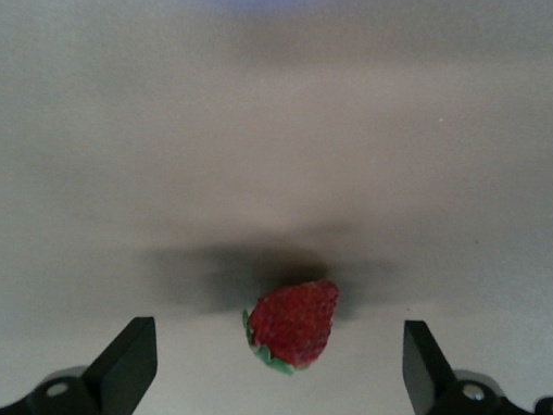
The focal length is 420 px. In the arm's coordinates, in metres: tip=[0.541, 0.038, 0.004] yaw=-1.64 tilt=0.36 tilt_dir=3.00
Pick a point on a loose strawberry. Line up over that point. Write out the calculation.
Loose strawberry: pixel (292, 323)
Spot straight below the gripper: (283, 327)
Offset right in the picture ≈ 0.005 m
Offset up in the picture ≈ 0.013 m
Picture right, in the arm's axes = (cos(yaw), sin(yaw)) = (cos(-1.64), sin(-1.64)) = (-0.069, -0.998)
Picture up, in the arm's axes = (-sin(yaw), cos(yaw)) = (0.998, -0.069)
Move = offset right · picture right + offset up · picture up = 0.005 · (-0.069, -0.998) + 0.013 · (0.998, -0.069) = (0.013, -0.006) m
New position = tip + move = (0.541, 0.038) + (0.013, -0.006) = (0.554, 0.032) m
Length of the move = √(0.013² + (-0.006)²) = 0.014 m
Lined up already (within 0.02 m)? 0.014 < 0.02, so yes
